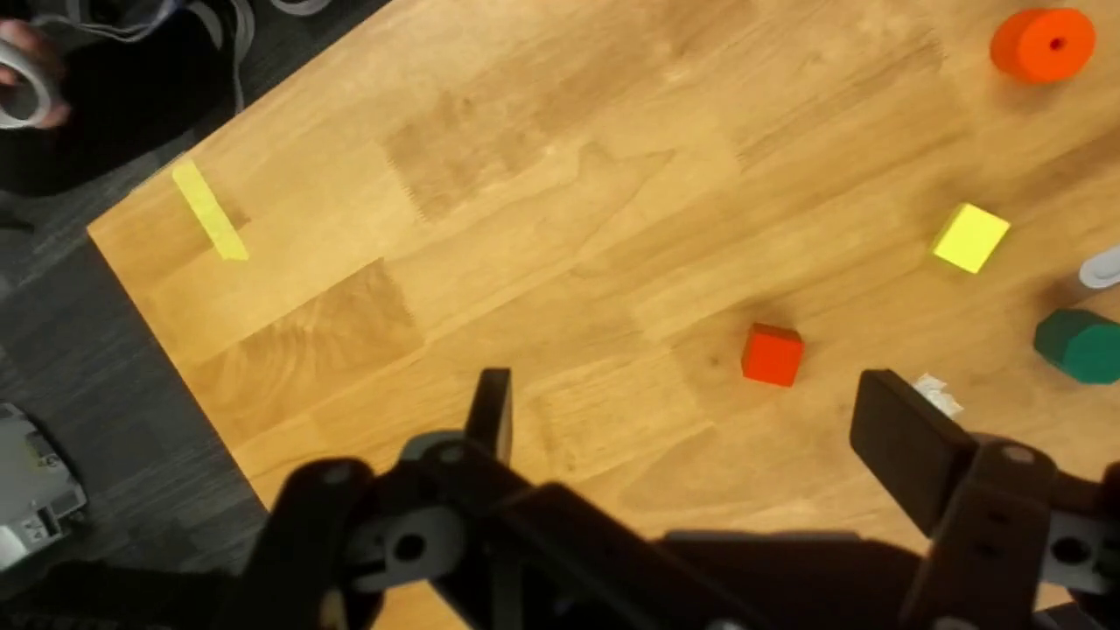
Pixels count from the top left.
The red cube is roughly 3.7 centimetres across.
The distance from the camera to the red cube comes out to 42.3 centimetres.
